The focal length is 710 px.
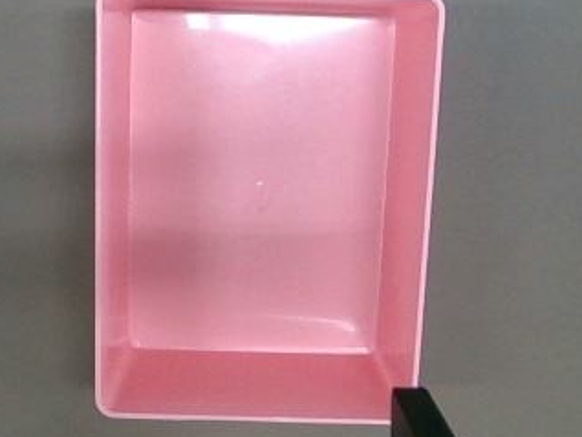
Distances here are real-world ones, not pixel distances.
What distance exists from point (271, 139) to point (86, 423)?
306 mm

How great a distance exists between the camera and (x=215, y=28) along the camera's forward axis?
1.872 feet

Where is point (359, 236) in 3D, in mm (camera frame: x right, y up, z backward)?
(58, -15, -624)

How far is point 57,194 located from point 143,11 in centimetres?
17.2

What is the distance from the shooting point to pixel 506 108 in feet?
1.991

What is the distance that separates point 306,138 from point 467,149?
0.450 feet

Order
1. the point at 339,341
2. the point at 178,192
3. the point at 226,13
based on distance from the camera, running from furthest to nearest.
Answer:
the point at 339,341 → the point at 178,192 → the point at 226,13

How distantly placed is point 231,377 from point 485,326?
23.0 centimetres

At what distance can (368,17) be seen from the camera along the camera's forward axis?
576 millimetres

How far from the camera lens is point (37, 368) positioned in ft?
2.068

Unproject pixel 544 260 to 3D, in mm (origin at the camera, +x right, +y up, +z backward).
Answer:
(219, -35, -643)

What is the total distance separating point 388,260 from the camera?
61.1 centimetres

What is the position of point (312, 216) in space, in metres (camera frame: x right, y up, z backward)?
(0.017, 0.003, -0.617)

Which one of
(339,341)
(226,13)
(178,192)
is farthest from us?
(339,341)

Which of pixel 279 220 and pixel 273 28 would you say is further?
pixel 279 220

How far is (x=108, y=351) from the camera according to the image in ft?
1.871

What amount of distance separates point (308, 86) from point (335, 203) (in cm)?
10.3

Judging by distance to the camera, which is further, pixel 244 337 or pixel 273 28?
pixel 244 337

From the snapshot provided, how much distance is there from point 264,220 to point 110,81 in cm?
17.8

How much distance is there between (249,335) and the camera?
639 mm

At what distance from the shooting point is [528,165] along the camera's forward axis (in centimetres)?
62.1

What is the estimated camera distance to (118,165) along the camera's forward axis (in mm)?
564
